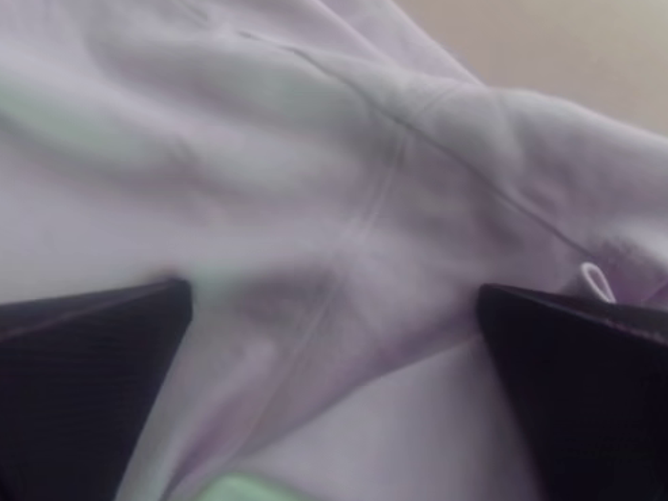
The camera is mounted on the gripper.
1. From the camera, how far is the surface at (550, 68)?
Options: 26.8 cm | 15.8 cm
15.8 cm
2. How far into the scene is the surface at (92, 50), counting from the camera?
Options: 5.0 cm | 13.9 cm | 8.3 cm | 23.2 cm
13.9 cm
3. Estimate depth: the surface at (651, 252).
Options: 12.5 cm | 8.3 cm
12.5 cm
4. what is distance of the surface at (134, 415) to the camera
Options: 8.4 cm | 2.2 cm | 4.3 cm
8.4 cm
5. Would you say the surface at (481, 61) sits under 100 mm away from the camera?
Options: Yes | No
No
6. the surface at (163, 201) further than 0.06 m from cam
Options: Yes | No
Yes
